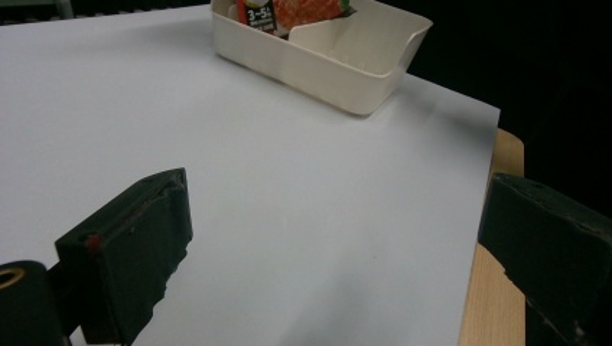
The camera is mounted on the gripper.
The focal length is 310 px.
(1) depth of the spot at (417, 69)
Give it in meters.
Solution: 0.503 meters.
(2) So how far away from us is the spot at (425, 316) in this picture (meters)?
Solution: 0.175 meters.
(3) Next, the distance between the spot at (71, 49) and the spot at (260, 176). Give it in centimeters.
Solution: 26.1 centimeters.
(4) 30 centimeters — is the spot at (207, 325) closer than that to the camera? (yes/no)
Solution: Yes.
